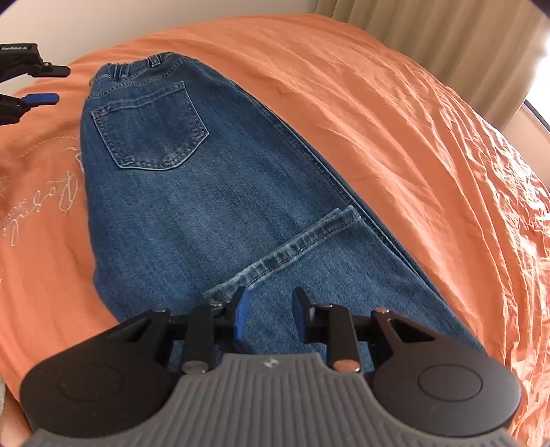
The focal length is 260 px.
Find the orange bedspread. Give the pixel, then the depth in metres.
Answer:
[395,120], 0.394 metres

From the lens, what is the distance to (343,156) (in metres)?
0.323

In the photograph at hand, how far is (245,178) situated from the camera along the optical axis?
0.277 m

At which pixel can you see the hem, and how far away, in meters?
(292, 248), 0.247 meters

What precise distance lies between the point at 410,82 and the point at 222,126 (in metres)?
0.600

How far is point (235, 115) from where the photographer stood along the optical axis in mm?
308

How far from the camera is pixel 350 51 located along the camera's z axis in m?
0.569

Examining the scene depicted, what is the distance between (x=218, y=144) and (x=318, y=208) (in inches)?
5.43

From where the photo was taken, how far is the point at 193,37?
0.450 metres

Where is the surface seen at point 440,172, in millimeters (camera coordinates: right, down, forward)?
(272, -93, 343)

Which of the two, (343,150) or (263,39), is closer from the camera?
(343,150)

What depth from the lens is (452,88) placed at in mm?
999

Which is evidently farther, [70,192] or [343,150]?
[343,150]

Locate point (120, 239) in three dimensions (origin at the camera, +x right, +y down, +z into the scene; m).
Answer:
(-0.136, 0.008, 0.200)

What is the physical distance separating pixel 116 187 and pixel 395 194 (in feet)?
1.079

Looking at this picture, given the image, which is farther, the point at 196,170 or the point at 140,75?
the point at 140,75

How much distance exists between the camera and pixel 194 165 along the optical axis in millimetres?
269

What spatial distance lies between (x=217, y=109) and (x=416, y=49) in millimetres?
1419

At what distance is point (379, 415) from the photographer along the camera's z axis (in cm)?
3.9
